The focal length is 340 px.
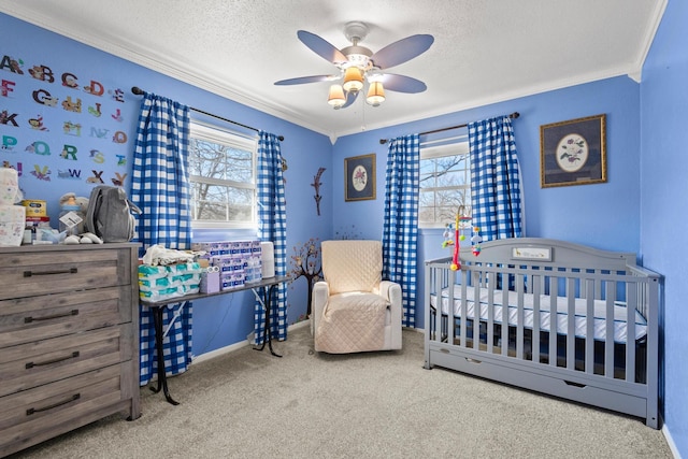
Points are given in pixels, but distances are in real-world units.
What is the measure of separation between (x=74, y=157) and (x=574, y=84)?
3696 mm

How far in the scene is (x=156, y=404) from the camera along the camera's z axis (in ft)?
6.95

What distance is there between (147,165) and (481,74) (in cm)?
262

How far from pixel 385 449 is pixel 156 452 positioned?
113 centimetres

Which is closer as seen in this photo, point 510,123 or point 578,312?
point 578,312

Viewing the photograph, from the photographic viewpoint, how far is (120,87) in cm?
232

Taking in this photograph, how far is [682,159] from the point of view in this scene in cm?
158

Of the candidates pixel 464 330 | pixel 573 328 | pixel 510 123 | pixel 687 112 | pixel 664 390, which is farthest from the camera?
pixel 510 123

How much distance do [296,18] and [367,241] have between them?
209 centimetres

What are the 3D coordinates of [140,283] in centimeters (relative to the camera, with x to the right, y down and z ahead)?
(-123, 32, 203)

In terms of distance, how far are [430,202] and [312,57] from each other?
6.42 feet

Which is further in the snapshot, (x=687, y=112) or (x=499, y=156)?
(x=499, y=156)

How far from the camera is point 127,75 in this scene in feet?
7.71

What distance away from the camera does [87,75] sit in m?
2.17

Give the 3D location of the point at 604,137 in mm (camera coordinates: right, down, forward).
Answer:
(2036, -722, 2631)

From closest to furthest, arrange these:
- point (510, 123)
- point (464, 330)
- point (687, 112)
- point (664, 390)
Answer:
point (687, 112)
point (664, 390)
point (464, 330)
point (510, 123)

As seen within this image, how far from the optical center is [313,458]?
161cm

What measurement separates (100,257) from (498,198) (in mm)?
2965

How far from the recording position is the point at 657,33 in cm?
199

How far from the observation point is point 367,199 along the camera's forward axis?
3984mm

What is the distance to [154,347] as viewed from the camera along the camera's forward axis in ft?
7.88

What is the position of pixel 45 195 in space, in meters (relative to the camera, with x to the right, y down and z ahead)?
(-1.75, -0.20, 1.98)
